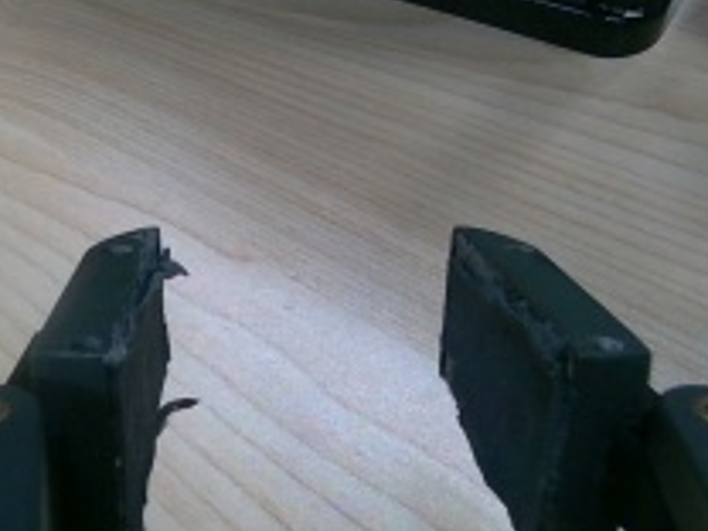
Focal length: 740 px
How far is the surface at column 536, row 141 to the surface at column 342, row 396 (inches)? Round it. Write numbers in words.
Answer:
three inches
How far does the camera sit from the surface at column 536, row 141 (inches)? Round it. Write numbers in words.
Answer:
eight inches
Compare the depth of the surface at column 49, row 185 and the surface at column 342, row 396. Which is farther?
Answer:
the surface at column 49, row 185
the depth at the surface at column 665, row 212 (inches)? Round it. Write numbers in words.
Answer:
seven inches
